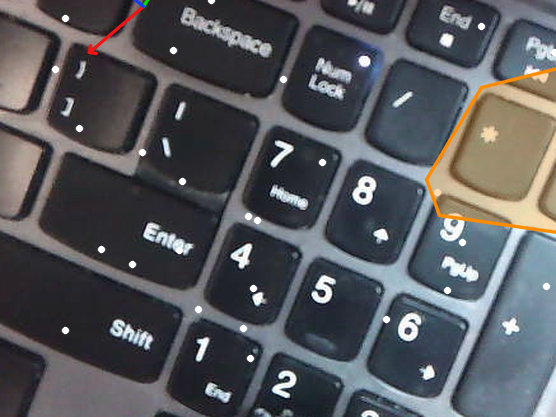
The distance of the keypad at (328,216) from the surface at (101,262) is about 4.3 centimeters.
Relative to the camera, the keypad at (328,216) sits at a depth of 10.2 centimeters.
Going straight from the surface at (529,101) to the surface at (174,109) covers 6.2 centimeters.
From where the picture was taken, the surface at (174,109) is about 10.5 centimeters away.
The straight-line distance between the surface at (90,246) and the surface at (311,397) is 4.9 centimeters.
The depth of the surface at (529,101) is 9.5 centimeters.
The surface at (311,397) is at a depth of 10.5 centimeters.
